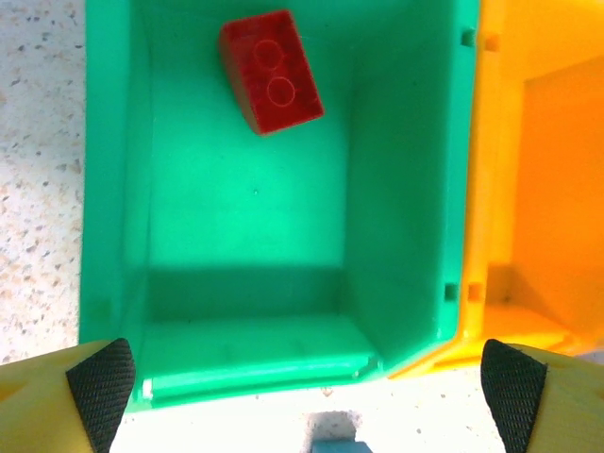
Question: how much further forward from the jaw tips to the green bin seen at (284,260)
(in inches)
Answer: Around 3.7 inches.

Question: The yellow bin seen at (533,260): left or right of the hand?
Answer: Right.

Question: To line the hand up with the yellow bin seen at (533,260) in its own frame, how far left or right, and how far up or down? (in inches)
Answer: Right by 5.3 inches / down by 1.8 inches.

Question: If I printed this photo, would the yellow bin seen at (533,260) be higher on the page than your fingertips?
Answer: Yes.

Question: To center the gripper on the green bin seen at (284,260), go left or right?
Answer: Left.

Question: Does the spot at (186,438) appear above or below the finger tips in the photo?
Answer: Below.

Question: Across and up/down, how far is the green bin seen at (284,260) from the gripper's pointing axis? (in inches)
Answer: Left by 0.5 inches / down by 1.1 inches.

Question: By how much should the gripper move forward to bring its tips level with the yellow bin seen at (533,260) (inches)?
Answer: Around 4.7 inches.

